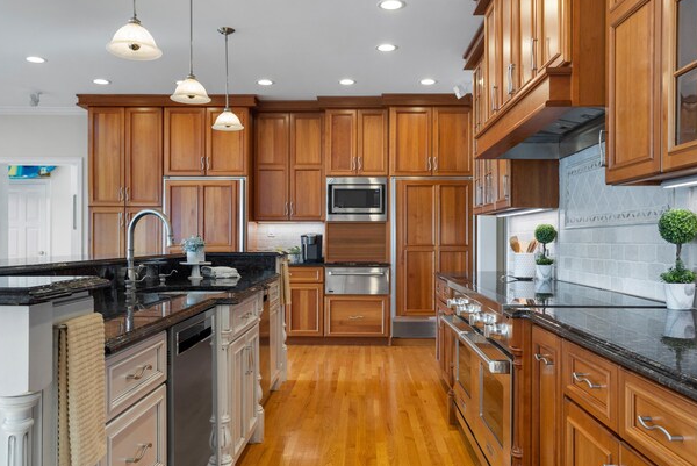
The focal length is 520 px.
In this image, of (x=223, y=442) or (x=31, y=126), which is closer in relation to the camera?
(x=223, y=442)

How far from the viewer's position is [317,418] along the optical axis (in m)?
3.34

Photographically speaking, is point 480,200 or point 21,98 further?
point 21,98

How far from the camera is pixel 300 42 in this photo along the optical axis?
418 centimetres

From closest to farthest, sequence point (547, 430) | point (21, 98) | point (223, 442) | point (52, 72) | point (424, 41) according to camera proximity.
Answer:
point (547, 430) → point (223, 442) → point (424, 41) → point (52, 72) → point (21, 98)

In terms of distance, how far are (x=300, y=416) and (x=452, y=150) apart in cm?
343

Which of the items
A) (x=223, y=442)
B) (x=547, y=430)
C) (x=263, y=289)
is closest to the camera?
(x=547, y=430)

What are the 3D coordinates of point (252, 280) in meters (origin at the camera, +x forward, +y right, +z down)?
(3.26, -0.60, 0.30)

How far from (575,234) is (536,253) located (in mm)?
351

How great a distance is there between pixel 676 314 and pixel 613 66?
0.87 meters

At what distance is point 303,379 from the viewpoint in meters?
4.29

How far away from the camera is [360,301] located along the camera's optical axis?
5.64m

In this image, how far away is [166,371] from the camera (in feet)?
5.71

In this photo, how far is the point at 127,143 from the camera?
5790mm

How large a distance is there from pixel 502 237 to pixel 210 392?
4786 mm

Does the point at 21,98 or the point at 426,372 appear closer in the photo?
the point at 426,372

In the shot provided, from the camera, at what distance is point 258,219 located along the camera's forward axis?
6.08 meters

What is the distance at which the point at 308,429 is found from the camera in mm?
3156

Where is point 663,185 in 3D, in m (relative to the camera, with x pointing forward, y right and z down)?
(1.84, 1.12, -0.17)

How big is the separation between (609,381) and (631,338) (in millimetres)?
132

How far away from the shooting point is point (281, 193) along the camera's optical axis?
19.8ft

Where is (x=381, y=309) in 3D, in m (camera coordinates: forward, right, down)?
(5.63, 0.36, 0.83)

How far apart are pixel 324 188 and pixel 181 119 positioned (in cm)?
174
